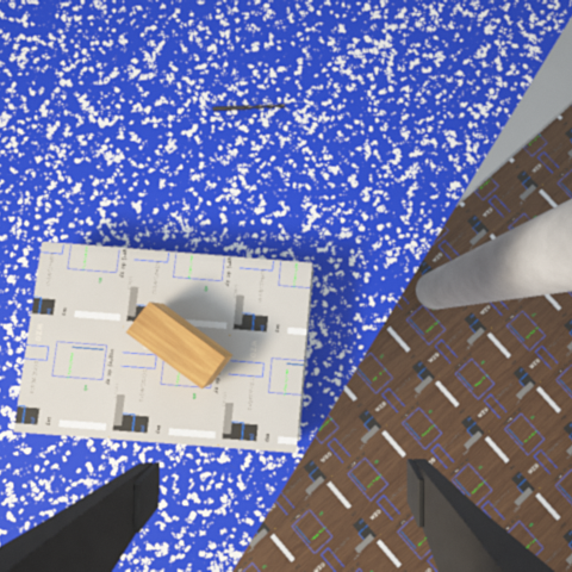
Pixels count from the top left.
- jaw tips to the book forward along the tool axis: 131 mm
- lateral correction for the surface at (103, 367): 141 mm to the left
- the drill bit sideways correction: 48 mm to the left
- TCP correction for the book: 118 mm to the left, 10 mm up
